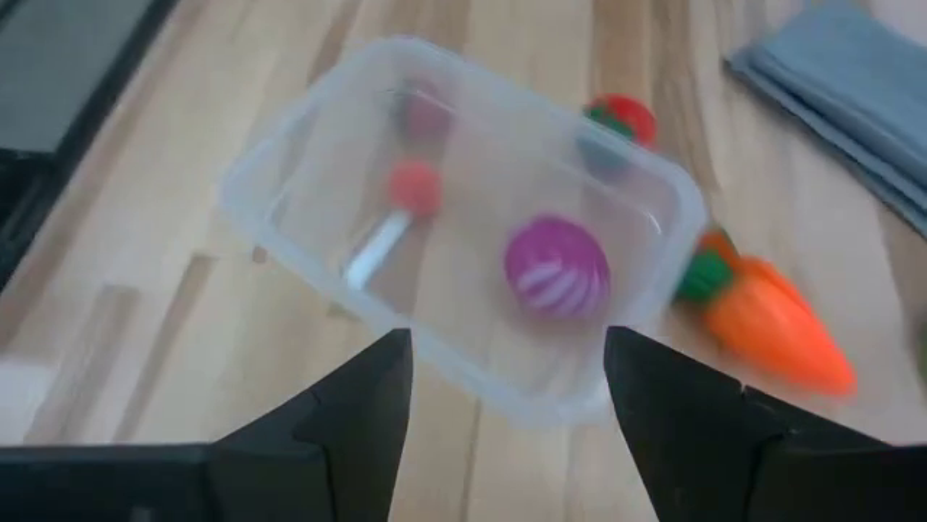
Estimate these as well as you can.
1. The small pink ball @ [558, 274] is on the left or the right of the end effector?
From what I can see, right.
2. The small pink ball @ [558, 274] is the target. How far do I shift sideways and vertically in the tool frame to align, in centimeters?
Go 3.1 cm right and 2.3 cm down.
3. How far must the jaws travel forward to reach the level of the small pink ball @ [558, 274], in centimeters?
Roughly 10.2 cm ahead of the tips.
